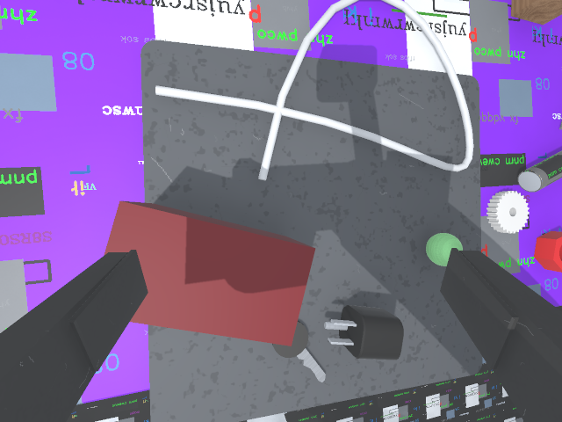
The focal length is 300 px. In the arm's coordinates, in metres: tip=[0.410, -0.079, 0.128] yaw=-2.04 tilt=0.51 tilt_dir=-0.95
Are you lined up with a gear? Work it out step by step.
Gear: pixel (507, 212)
Spot straight below the gripper: (261, 244)
Offset right in the image ≈ 0.225 m
Offset up in the image ≈ 0.013 m
Image right, in the arm's axes = (cos(yaw), sin(yaw)) = (cos(-2.04), sin(-2.04)) = (-0.452, -0.892)
Image up, in the arm's axes = (-sin(yaw), cos(yaw)) = (0.892, -0.452)
Move = offset right * image right + offset up * image up = 0.225 * (-0.452, -0.892) + 0.013 * (0.892, -0.452) = (-0.090, -0.207) m
Goal = tip + move = (0.410, -0.079) + (-0.090, -0.207) = (0.320, -0.286) m
Distance to move = sqrt((-0.090)^2 + (-0.207)^2) = 0.226 m
Lined up (within 0.02 m)? 0.226 >= 0.02, so no
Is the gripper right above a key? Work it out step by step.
Key: pixel (300, 351)
Spot straight below the gripper: (261, 244)
Offset right in the image ≈ 0.037 m
Offset up in the image ≈ -0.087 m
Image right, in the arm's axes = (cos(yaw), sin(yaw)) = (cos(-2.04), sin(-2.04)) = (-0.452, -0.892)
Image up, in the arm's axes = (-sin(yaw), cos(yaw)) = (0.892, -0.452)
Move = offset right * image right + offset up * image up = 0.037 * (-0.452, -0.892) + (-0.087) * (0.892, -0.452) = (-0.094, 0.006) m
Goal = tip + move = (0.410, -0.079) + (-0.094, 0.006) = (0.316, -0.073) m
Distance to move = sqrt((-0.094)^2 + 0.006^2) = 0.094 m
Lined up (within 0.02 m)? 0.094 >= 0.02, so no
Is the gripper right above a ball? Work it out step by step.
Ball: pixel (442, 248)
Spot straight below the gripper: (261, 244)
Offset right in the image ≈ 0.144 m
Offset up in the image ≈ -0.014 m
Image right, in the arm's axes = (cos(yaw), sin(yaw)) = (cos(-2.04), sin(-2.04)) = (-0.452, -0.892)
Image up, in the arm's axes = (-sin(yaw), cos(yaw)) = (0.892, -0.452)
Move = offset right * image right + offset up * image up = 0.144 * (-0.452, -0.892) + (-0.014) * (0.892, -0.452) = (-0.078, -0.122) m
Goal = tip + move = (0.410, -0.079) + (-0.078, -0.122) = (0.332, -0.201) m
Distance to move = sqrt((-0.078)^2 + (-0.122)^2) = 0.145 m
Lined up (within 0.02 m)? 0.145 >= 0.02, so no
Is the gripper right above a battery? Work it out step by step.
Battery: pixel (556, 167)
Spot straight below the gripper: (261, 244)
Offset right in the image ≈ 0.265 m
Offset up in the image ≈ 0.052 m
Image right, in the arm's axes = (cos(yaw), sin(yaw)) = (cos(-2.04), sin(-2.04)) = (-0.452, -0.892)
Image up, in the arm's axes = (-sin(yaw), cos(yaw)) = (0.892, -0.452)
Move = offset right * image right + offset up * image up = 0.265 * (-0.452, -0.892) + 0.052 * (0.892, -0.452) = (-0.073, -0.260) m
Goal = tip + move = (0.410, -0.079) + (-0.073, -0.260) = (0.337, -0.339) m
Distance to move = sqrt((-0.073)^2 + (-0.260)^2) = 0.270 m
Lined up (within 0.02 m)? 0.270 >= 0.02, so no
